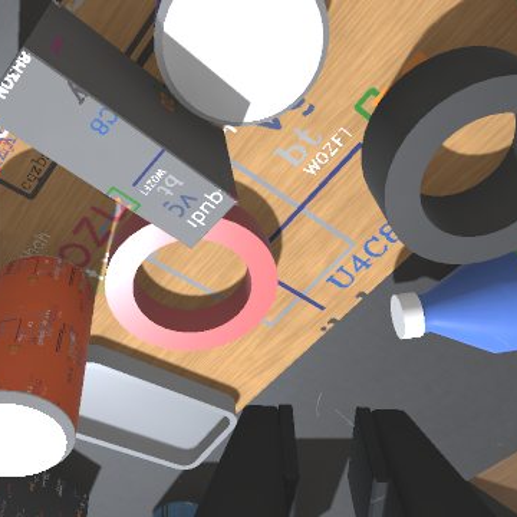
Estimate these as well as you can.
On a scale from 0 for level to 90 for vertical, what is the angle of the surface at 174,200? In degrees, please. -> 0 deg
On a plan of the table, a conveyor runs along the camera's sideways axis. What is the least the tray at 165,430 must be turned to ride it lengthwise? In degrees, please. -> 35 deg
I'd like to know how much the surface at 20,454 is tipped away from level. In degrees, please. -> 0 deg
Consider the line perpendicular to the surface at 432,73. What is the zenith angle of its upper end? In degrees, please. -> 90 deg
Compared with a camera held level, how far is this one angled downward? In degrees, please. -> 53 deg
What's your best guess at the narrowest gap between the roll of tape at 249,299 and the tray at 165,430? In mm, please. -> 39 mm
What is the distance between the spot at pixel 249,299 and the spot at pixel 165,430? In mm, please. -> 163 mm
